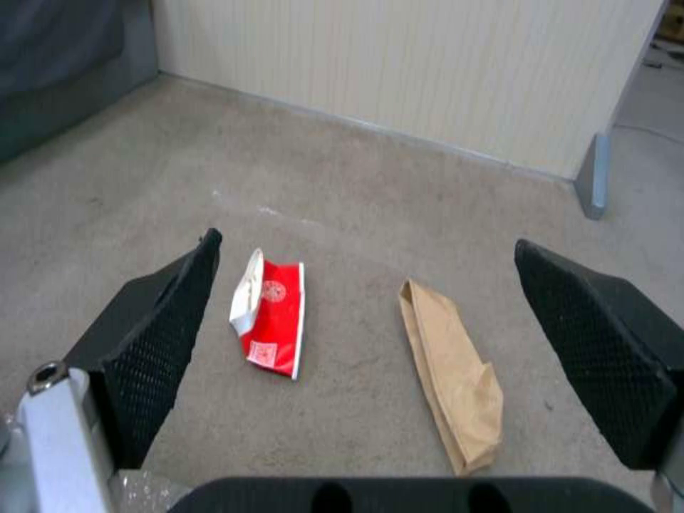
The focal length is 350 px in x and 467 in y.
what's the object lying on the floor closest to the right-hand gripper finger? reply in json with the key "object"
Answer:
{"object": "folded brown paper bag"}
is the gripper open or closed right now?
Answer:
the gripper is open, with its two black fingers spread wide apart.
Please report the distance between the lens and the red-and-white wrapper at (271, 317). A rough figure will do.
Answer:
The red-and-white wrapper at (271, 317) sits about 492mm away.
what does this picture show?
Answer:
a gripper with black textured fingers is over a grey-beige floor where a couple of crumpled or folded paper items lie, with a pale panel wall behind them.
